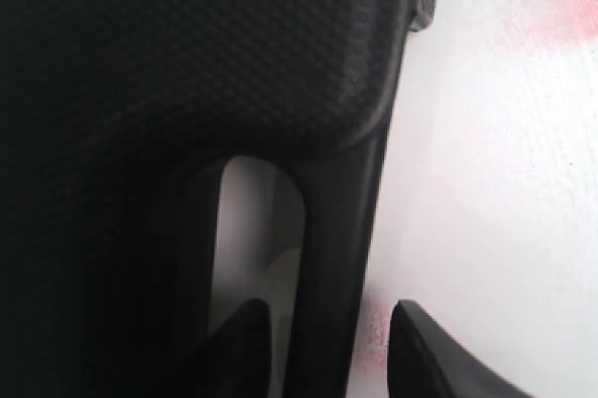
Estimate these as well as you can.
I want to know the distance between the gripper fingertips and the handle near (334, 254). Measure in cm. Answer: 3.5
